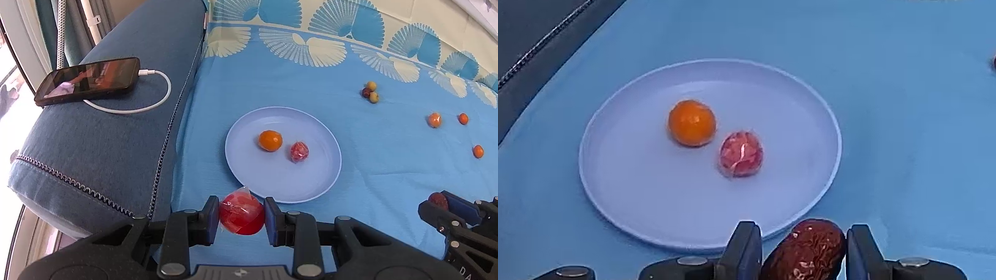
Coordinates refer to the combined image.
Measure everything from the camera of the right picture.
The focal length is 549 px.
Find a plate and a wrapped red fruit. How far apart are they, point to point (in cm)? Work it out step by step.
Plate: at (634, 197), depth ≈ 39.2 cm
Wrapped red fruit: at (742, 153), depth ≈ 40.1 cm
Gap in the image plane ≈ 8.8 cm
Depth gap = 40.1 - 39.2 = 0.9 cm
Straight-line distance = sqrt(gap in the image plane^2 + depth gap^2) = sqrt(8.8^2 + 0.9^2) = 8.8 cm
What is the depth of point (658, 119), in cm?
45.1
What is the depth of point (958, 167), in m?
0.43
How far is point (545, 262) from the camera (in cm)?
34.2
